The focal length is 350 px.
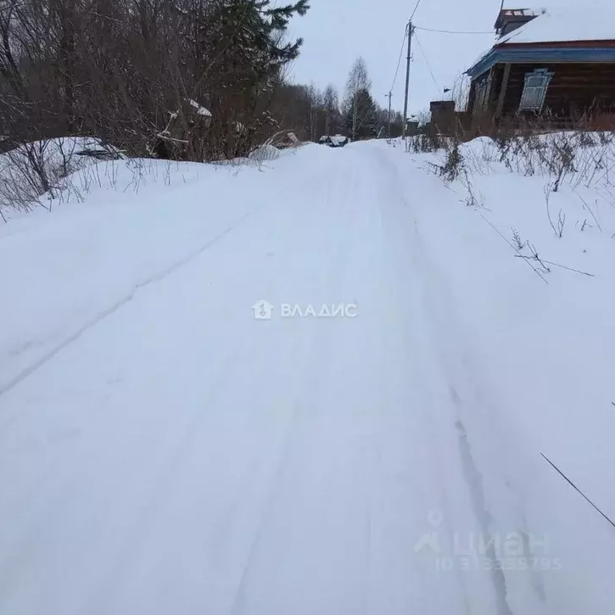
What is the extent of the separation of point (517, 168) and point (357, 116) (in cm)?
4055

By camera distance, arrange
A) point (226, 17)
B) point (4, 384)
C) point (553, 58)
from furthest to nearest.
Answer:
1. point (553, 58)
2. point (226, 17)
3. point (4, 384)

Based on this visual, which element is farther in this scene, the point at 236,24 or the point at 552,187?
the point at 236,24

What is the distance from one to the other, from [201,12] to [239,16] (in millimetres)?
1485

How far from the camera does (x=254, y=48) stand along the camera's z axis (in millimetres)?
11886

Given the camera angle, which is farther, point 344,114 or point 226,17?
point 344,114

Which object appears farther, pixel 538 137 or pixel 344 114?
pixel 344 114

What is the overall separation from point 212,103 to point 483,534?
33.4ft

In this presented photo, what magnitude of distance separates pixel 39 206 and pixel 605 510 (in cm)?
566

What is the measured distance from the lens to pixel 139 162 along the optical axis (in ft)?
21.1

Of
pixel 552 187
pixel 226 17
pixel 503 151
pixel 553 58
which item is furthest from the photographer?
pixel 553 58

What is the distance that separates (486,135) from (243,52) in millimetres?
7800

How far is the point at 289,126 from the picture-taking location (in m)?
13.1

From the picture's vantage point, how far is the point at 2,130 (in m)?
5.75

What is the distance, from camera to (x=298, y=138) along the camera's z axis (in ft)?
62.3

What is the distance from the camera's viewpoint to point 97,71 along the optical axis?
7400 millimetres

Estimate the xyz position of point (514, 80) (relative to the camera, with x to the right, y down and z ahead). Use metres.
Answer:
(8.50, -9.36, 14.58)

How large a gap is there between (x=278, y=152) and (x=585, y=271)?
12.5m

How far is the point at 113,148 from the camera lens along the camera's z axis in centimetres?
762

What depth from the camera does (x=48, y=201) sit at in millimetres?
4520

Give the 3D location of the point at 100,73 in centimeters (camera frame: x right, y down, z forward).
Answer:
(-441, -498, 745)

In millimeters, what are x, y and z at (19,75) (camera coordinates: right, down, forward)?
(-6053, -4857, 7325)

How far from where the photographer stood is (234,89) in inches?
376
